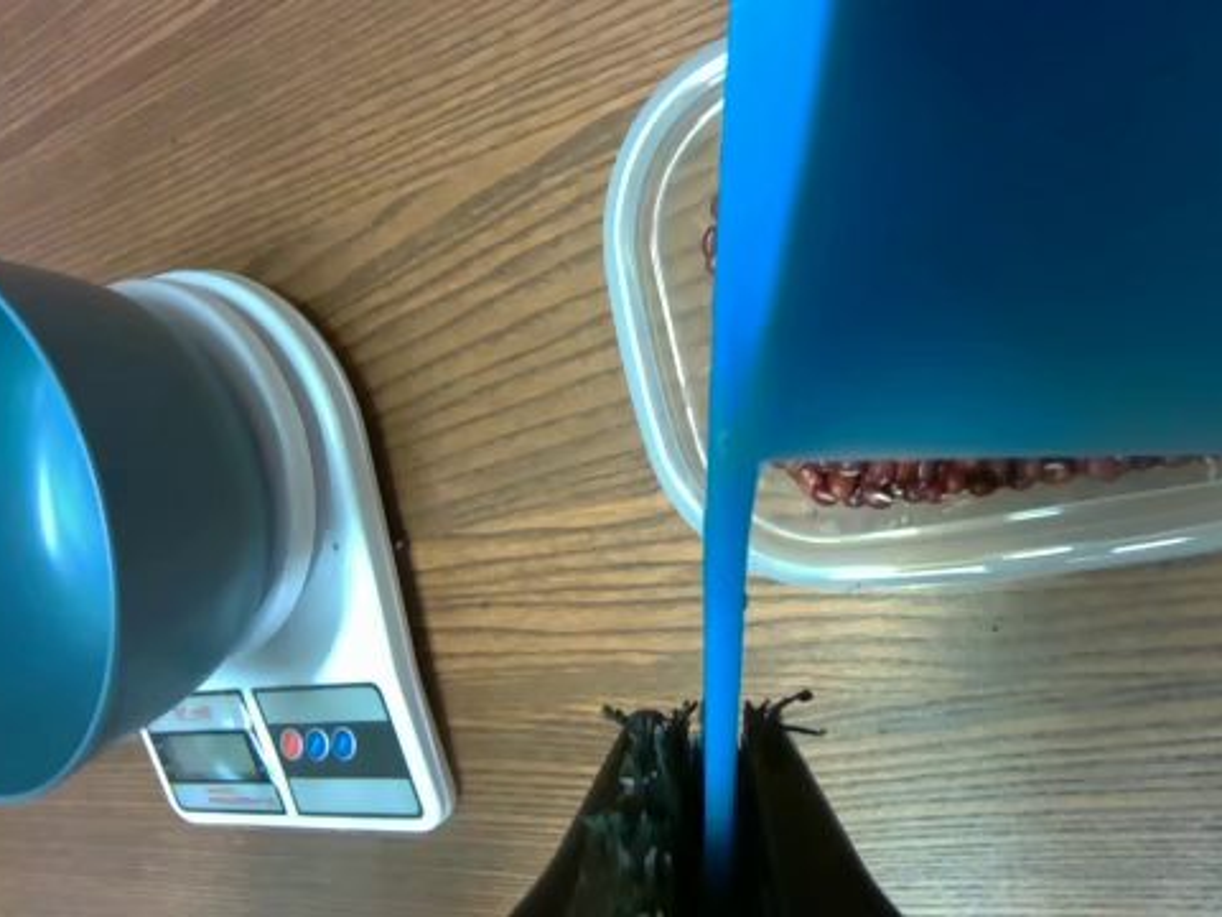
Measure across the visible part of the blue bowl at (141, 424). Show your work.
Actual size ≈ 13.2 cm
Opposite edges: (96, 289), (96, 750)
Size in the image = 750 - 289 = 461 px
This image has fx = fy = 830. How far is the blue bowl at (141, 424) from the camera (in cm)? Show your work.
Depth = focal length · actual size / size in the image = 830 · 13.2 / 461 = 23.8 cm
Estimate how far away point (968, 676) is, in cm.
23.5
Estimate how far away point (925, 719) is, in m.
0.241
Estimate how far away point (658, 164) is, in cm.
17.5
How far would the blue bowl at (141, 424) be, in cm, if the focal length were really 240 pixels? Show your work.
Depth = focal length · actual size / size in the image = 240 · 13.2 / 461 = 6.9 cm
